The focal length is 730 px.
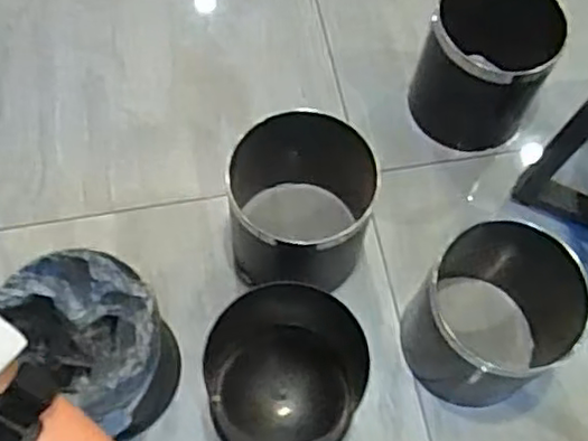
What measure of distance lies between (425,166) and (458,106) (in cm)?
12.2

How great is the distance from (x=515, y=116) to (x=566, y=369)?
43.9 cm

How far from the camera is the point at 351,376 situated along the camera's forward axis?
3.778 feet

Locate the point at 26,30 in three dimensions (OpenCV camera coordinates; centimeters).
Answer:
(-52.2, -37.1, 144.7)

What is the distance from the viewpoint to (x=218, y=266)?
1240mm

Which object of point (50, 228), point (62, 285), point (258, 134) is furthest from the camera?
point (50, 228)

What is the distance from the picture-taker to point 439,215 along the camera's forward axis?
1.343 m

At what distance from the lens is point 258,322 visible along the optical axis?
1.180m

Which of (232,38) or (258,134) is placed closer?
(258,134)

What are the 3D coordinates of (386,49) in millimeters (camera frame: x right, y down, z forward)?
(185, -340, 1457)

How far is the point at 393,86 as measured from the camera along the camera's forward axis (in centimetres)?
143.1

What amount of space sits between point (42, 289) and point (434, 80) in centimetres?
75.4

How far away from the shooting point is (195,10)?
4.842 ft

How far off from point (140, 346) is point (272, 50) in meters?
0.742

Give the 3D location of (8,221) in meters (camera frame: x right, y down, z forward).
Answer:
(-0.488, 0.001, 1.269)

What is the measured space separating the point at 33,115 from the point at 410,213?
72.4cm

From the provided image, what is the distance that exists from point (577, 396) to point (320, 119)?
601 millimetres

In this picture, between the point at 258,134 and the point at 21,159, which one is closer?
the point at 258,134

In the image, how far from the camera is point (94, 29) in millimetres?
1428

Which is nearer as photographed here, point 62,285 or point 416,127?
point 62,285

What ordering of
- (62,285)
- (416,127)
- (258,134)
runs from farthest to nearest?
(416,127) > (258,134) > (62,285)

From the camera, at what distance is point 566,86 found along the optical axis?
1376mm

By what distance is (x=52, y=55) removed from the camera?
4.632 feet
